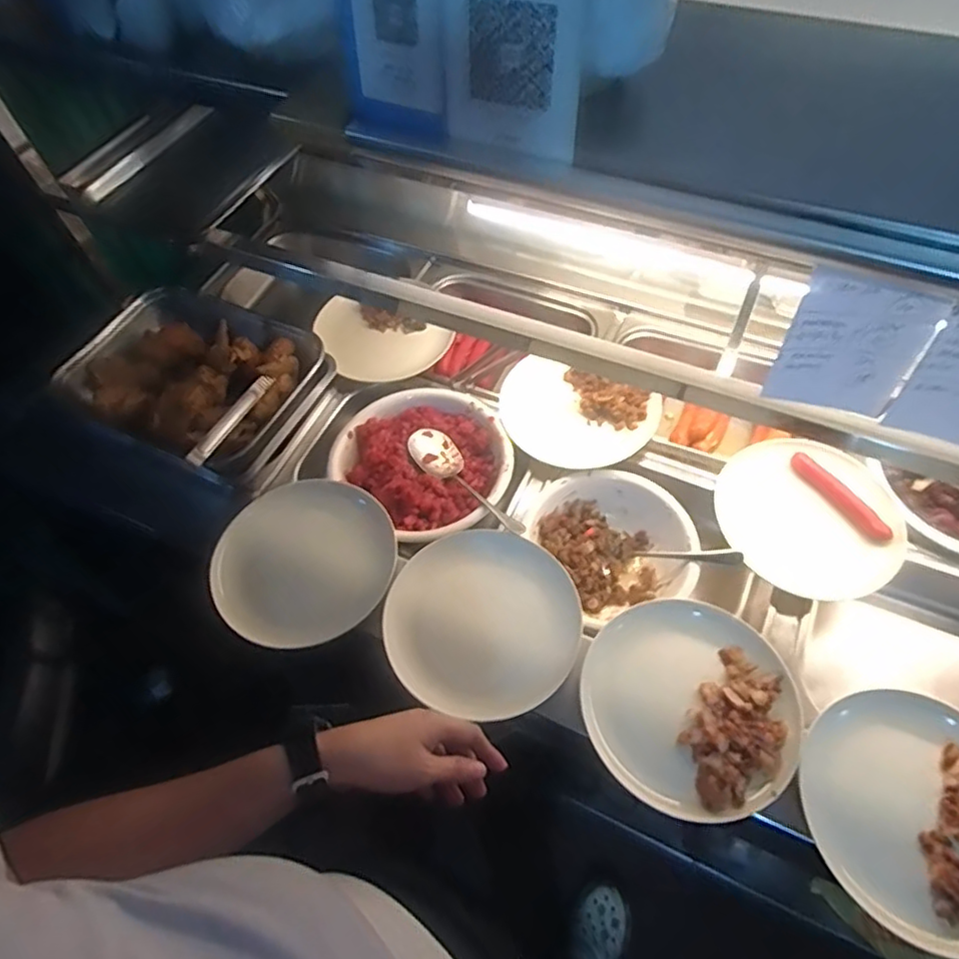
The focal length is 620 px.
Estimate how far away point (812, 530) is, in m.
0.782
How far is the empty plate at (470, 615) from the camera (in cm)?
73.1
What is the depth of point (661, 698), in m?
0.649
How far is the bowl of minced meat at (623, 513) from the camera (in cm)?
82.0
